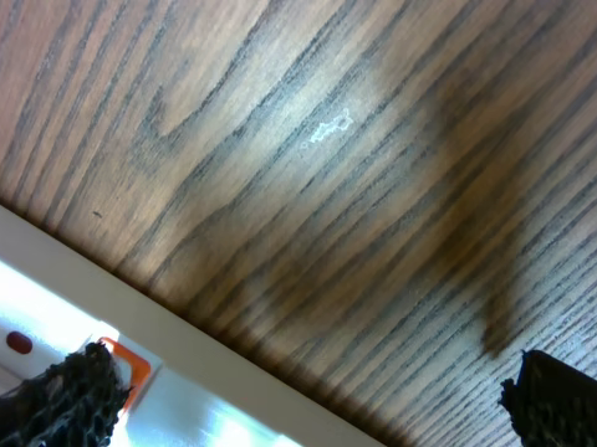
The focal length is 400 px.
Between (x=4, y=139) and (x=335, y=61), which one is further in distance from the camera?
(x=4, y=139)

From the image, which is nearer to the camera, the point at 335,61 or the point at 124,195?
the point at 335,61

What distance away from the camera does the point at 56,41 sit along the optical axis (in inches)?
4.11

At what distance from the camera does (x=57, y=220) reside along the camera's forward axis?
0.398ft

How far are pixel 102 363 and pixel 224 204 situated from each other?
46 mm

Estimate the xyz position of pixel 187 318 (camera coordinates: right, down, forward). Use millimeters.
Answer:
(-33, 28, 122)

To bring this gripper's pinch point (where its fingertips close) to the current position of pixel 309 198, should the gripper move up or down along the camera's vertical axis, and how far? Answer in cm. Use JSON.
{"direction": "up", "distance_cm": 4.1}

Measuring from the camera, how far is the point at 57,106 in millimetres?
110

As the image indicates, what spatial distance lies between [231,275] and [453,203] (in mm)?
62

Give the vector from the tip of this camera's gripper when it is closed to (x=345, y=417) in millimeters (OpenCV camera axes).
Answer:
(8, 24, 26)

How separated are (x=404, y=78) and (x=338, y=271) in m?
0.051

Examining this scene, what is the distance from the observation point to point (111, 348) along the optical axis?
0.104 meters

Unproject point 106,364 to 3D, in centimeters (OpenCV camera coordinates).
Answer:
(-4.2, 3.1, 9.1)

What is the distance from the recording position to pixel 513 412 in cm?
9.7

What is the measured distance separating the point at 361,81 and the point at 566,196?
0.054 m

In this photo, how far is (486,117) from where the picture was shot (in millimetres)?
88

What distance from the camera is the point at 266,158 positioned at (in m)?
0.102

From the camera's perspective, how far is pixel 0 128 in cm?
11.6

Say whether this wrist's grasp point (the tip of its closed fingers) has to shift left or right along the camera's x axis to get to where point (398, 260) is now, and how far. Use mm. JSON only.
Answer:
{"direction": "right", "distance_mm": 20}

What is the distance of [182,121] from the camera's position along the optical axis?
0.104m

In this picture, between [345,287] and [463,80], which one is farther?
[345,287]

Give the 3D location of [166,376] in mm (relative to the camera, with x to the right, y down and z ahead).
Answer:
(-33, 39, 104)

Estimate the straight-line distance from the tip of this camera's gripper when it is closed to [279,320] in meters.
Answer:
0.024

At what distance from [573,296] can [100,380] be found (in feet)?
0.367

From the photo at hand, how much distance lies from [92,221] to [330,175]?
70mm
